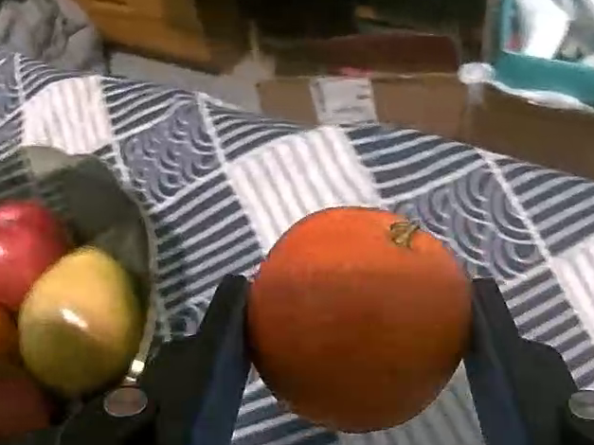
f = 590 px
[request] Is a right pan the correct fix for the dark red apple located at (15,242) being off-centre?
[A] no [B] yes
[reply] A
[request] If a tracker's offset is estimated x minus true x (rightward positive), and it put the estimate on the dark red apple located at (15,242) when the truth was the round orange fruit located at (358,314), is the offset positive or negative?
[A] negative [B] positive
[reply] A
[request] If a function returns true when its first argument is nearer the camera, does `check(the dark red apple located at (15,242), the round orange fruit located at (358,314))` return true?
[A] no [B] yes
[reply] A
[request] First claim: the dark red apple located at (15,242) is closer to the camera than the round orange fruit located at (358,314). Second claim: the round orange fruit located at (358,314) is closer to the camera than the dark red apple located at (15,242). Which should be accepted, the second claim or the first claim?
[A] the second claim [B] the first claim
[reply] A
